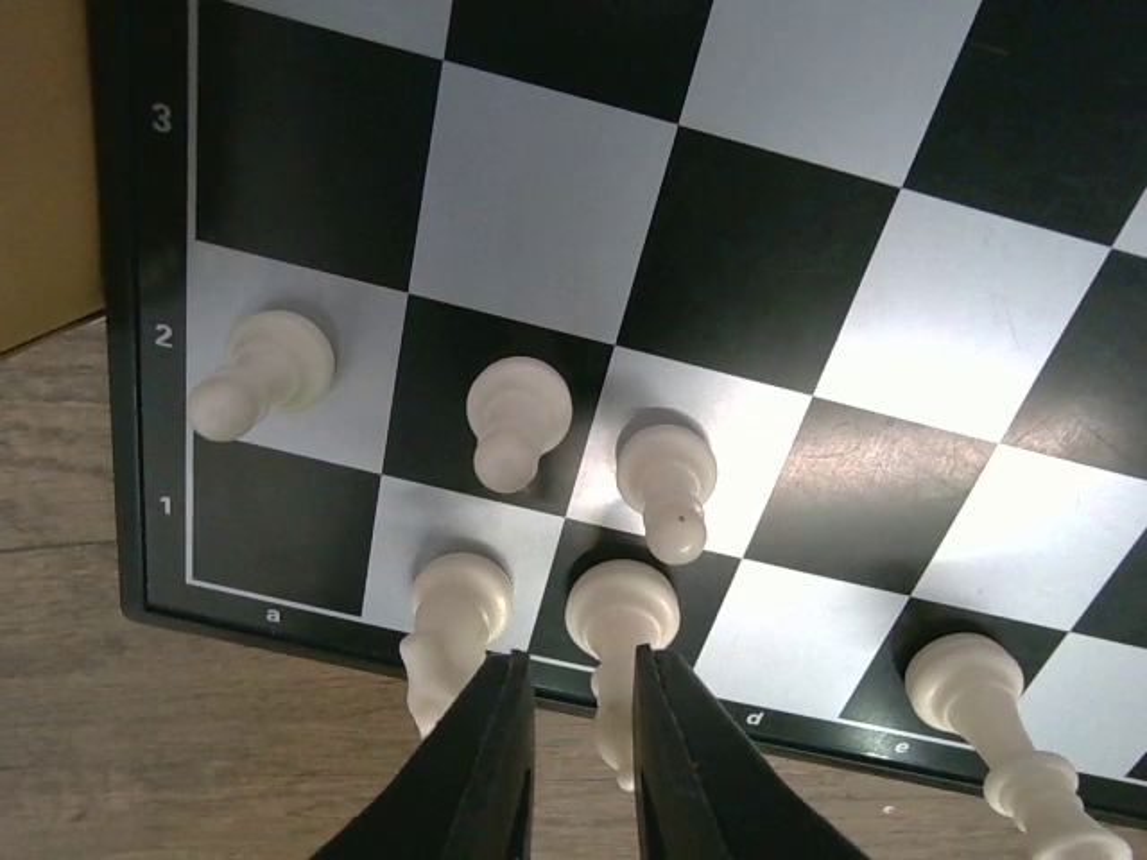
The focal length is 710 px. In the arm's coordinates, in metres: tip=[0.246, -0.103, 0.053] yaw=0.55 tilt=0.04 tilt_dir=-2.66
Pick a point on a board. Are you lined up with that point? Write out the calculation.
Board: at (830, 233)
Going straight down, the gripper lands at: (591, 570)
Offset right in the picture ~ 0.034 m
Offset up in the picture ~ 0.055 m
Picture right, in the arm's axes = (cos(yaw), sin(yaw)) = (cos(0.55), sin(0.55)) = (0.853, 0.523)
Picture up, in the arm's axes = (-sin(yaw), cos(yaw)) = (-0.523, 0.853)
Move = offset right * picture right + offset up * picture up = 0.034 * (0.853, 0.523) + 0.055 * (-0.523, 0.853) = (0.000, 0.065) m
Target = tip + move = (0.246, -0.103) + (0.000, 0.065) = (0.246, -0.038) m
Distance to move = sqrt(0.000**2 + 0.065**2) = 0.065 m
Lined up (within 0.02 m)? 0.065 >= 0.02, so no
